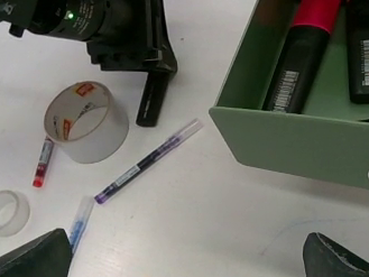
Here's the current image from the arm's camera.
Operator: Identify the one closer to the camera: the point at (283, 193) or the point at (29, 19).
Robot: The point at (29, 19).
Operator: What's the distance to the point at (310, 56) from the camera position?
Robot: 11.1 inches.
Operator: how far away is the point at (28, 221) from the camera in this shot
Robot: 19.5 inches.
